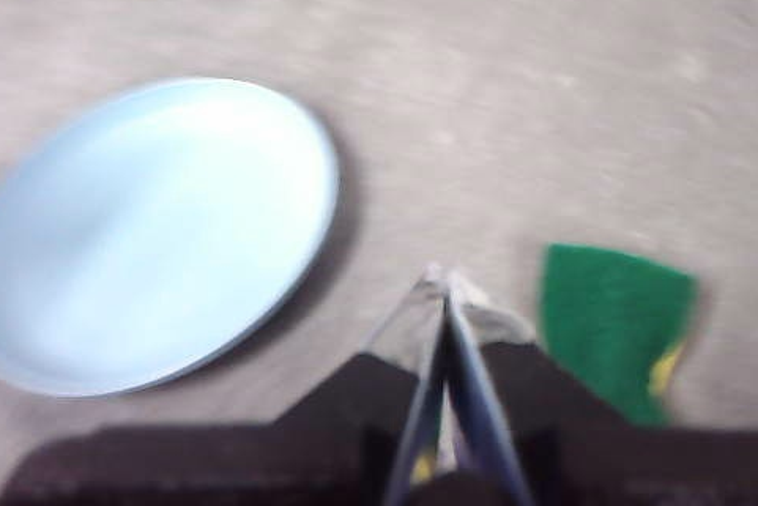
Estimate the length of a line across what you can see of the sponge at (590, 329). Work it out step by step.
Actual size ≈ 6.0 cm
Opposite edges: (541, 318), (680, 349)
Size in pixels = sqrt((680 - 541)^2 + (349 - 318)^2) = 142 px
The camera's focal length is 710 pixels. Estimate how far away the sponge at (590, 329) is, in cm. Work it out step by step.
Distance = focal length * actual size / size in pixels = 710 * 6.0 / 142 = 30.0 cm
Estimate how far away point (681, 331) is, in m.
0.305
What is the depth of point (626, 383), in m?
0.281
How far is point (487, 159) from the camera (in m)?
0.409
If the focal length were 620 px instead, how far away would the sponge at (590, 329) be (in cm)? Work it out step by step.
Distance = focal length * actual size / size in pixels = 620 * 6.0 / 142 = 26.2 cm
